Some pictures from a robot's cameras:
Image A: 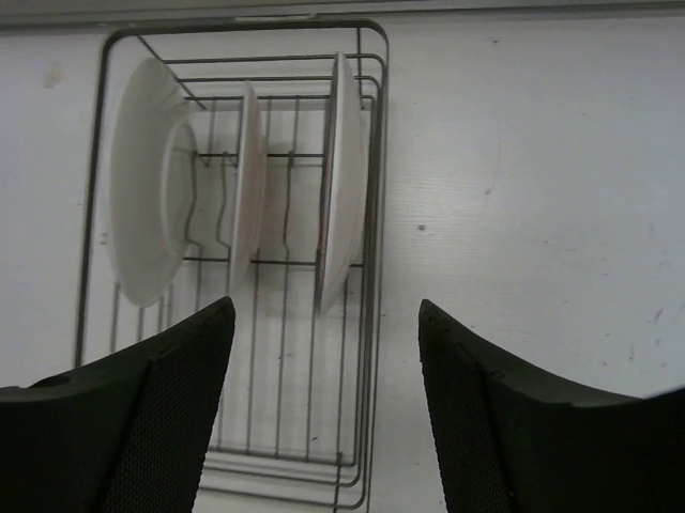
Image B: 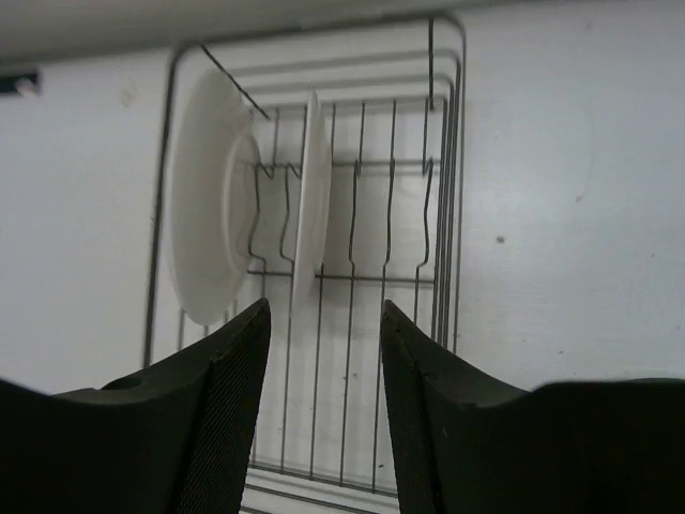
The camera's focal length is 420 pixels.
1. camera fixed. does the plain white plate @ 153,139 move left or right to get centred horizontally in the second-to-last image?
right
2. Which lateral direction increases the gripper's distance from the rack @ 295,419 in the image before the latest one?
right
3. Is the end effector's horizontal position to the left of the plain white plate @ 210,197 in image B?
Nope.
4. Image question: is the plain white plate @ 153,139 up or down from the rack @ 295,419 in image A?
up
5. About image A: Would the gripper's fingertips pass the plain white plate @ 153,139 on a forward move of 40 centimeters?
Yep.
